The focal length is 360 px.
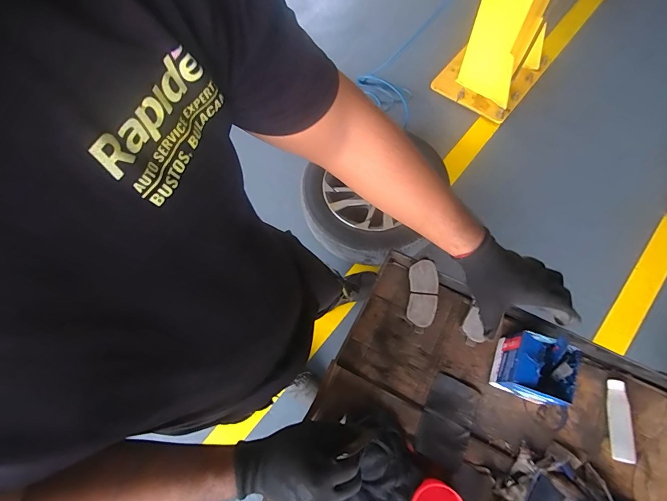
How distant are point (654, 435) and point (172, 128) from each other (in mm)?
720

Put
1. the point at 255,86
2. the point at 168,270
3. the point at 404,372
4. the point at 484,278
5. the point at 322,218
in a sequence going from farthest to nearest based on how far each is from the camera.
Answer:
the point at 322,218 > the point at 404,372 > the point at 484,278 > the point at 255,86 > the point at 168,270

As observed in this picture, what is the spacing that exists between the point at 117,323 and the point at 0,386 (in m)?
0.060

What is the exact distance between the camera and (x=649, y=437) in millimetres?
516

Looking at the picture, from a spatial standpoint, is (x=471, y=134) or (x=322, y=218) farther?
(x=471, y=134)

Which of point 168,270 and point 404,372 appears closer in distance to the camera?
point 168,270

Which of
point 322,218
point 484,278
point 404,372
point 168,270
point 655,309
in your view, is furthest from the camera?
point 655,309

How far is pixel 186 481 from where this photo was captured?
37.2cm

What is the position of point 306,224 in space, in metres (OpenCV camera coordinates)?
(-0.110, -0.106, 1.437)

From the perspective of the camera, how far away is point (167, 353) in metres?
0.276

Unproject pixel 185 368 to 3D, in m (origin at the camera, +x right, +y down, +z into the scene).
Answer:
(-0.127, 0.101, 0.304)

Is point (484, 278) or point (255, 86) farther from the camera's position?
point (484, 278)

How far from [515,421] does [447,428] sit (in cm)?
10.5

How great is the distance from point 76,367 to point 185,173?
0.135 metres

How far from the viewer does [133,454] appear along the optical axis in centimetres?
37.1

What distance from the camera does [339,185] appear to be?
1.426m

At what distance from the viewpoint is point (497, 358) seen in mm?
541

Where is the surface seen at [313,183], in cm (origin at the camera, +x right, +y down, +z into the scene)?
(-8.3, -27.7, 146.5)

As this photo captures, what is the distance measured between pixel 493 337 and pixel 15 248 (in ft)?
1.702

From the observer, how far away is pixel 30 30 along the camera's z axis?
0.160m

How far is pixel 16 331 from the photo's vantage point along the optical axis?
181 mm

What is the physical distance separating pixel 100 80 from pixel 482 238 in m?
0.416

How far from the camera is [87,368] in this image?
22.0 centimetres
